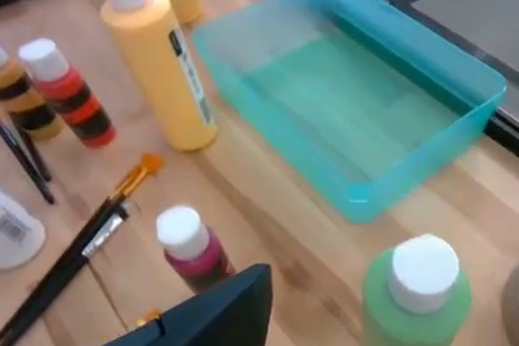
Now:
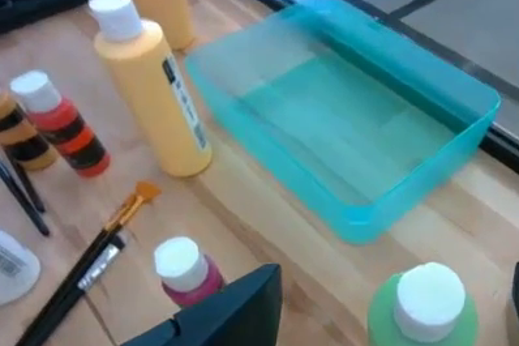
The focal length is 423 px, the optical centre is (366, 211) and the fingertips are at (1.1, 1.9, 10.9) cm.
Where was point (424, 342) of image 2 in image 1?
[418, 313]
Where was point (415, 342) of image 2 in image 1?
[408, 313]
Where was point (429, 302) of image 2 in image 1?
[423, 272]
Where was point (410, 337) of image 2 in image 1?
[403, 307]
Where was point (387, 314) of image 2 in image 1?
[382, 283]
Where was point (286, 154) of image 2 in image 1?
[290, 130]
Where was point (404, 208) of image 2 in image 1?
[405, 188]
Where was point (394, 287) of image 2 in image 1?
[389, 257]
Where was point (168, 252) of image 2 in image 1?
[171, 222]
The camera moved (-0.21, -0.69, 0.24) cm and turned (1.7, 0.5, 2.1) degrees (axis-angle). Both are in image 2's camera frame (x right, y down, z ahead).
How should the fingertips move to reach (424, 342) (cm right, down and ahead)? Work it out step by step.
Same point in image 1: (418, 313)
Lens distortion: small
Corrected for the turn = (418, 313) rotated by (-1.7, -0.5, -2.1) degrees = (419, 324)
Shift in y = 324 - 342 = -18 px
Pixels from centre = 324 - 211 = 113 px
Depth = (focal length * move down - pixels from centre * move ahead) / shift = (423 * (-0.69) - 113 * 0.24) / (-18) = (-291.87 - 27.12) / (-18) = -318.99 / (-18) = 17.7 cm
Right of the camera = (x - centre x) * depth / focal length = (424 - 366) * 17.7 / 423 = 2.4 cm
Down from the camera = (y - centre y) * depth / focal length = (342 - 211) * 17.7 / 423 = 5.5 cm
From the fingertips = (right, down, depth) - fingertips = (2.4, 5.5, 17.7) - (1.1, 1.9, 10.9) = (1.3, 3.6, 6.8) cm
Between the fingers? no
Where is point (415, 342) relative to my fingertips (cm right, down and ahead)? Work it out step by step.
Same point in image 1: (408, 313)
Lens distortion: small
Corrected for the turn = (408, 313) rotated by (-1.7, -0.5, -2.1) degrees = (409, 325)
Shift in y = 325 - 342 = -17 px
Pixels from centre = 325 - 211 = 114 px
Depth = (focal length * move down - pixels from centre * move ahead) / shift = (423 * (-0.69) - 114 * 0.24) / (-17) = (-291.87 - 27.36) / (-17) = -319.23 / (-17) = 18.8 cm
Right of the camera = (x - centre x) * depth / focal length = (415 - 366) * 18.8 / 423 = 2.2 cm
Down from the camera = (y - centre y) * depth / focal length = (342 - 211) * 18.8 / 423 = 5.8 cm
From the fingertips = (right, down, depth) - fingertips = (2.2, 5.8, 18.8) - (1.1, 1.9, 10.9) = (1.1, 3.9, 7.9) cm
Between the fingers? no
